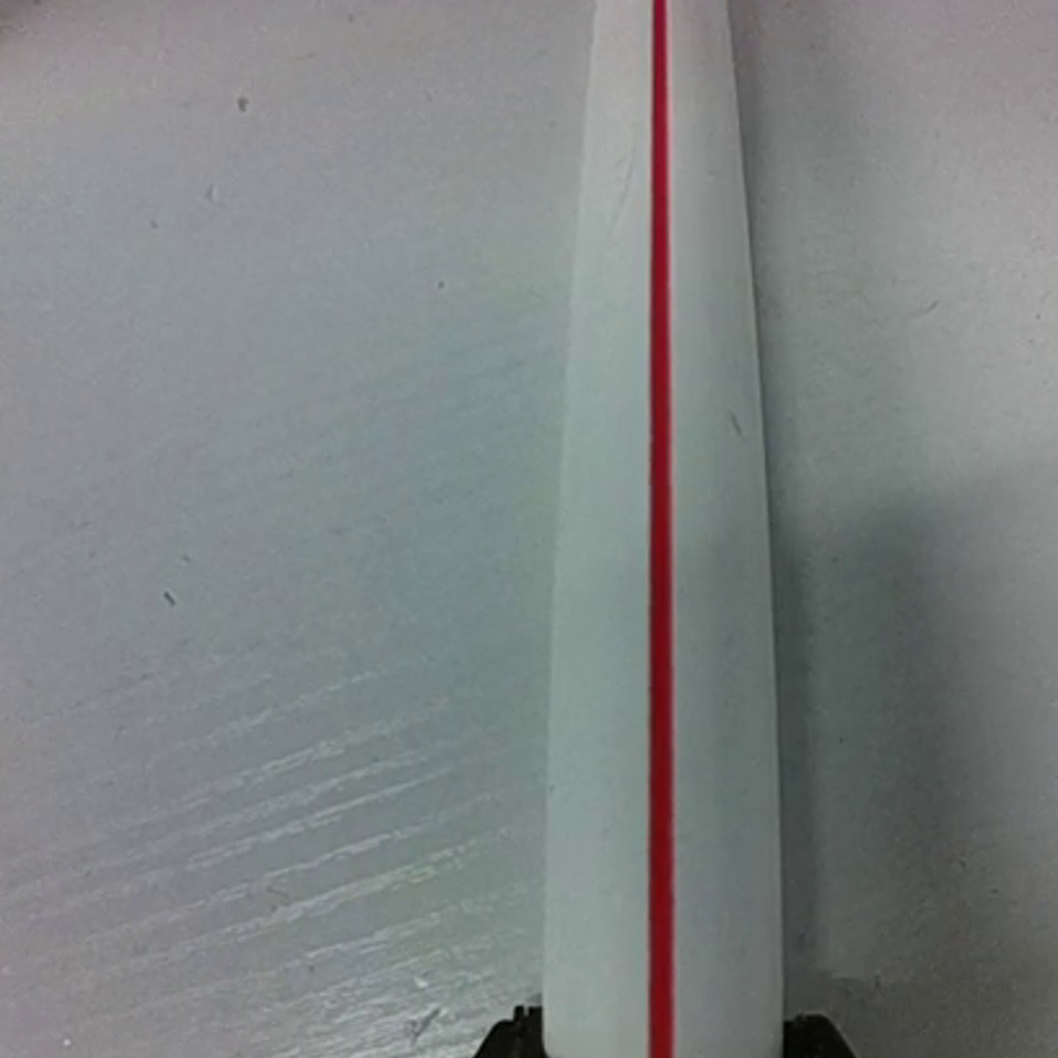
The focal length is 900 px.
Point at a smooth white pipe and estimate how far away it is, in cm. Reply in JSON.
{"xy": [605, 965], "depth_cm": 8.8}
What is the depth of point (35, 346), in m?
0.127
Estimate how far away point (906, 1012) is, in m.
0.094
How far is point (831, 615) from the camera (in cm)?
11.0
